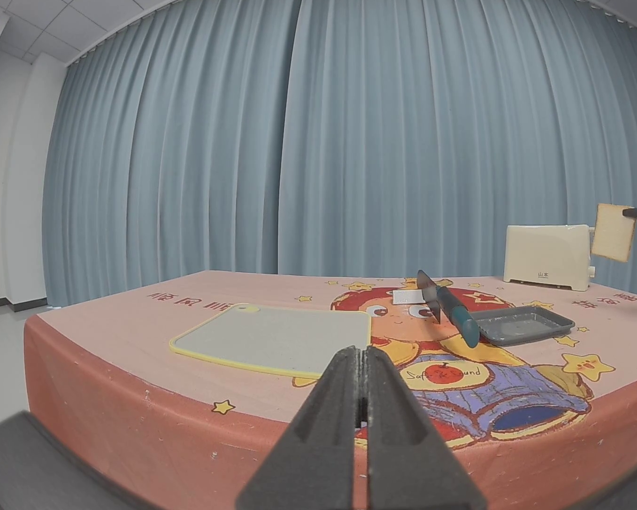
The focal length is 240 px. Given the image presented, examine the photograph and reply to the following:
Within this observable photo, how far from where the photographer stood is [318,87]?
1143 millimetres

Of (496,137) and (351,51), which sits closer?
(496,137)

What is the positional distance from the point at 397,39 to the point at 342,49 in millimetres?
321

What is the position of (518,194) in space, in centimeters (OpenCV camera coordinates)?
(103.6, -29.8, 98.5)

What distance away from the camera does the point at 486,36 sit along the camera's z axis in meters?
0.884

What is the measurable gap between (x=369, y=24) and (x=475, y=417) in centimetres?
172.9

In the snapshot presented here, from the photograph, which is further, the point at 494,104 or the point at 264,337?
the point at 494,104

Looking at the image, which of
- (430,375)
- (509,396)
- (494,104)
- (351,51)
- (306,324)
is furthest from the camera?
(351,51)

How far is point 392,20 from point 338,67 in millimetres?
482

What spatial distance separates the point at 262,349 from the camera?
298mm

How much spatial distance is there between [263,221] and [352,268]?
1.689 ft

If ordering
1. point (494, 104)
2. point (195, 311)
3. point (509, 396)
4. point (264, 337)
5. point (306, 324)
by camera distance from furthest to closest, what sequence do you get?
point (494, 104), point (195, 311), point (306, 324), point (264, 337), point (509, 396)

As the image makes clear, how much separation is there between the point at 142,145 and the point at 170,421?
6.288 feet

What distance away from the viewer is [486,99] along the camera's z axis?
956mm

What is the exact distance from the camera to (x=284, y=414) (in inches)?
7.39

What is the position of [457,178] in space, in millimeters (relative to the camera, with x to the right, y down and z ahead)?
(697, -379, 1058)

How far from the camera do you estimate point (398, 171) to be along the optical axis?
110.1cm

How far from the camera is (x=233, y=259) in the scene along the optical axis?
4.334ft

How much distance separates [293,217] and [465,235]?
0.882 m

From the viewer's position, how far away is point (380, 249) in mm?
1178

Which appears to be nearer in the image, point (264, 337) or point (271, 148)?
point (264, 337)

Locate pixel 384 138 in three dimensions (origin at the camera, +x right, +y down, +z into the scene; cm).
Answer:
(32.5, -58.6, 110.6)

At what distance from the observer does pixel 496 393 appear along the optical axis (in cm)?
17.4
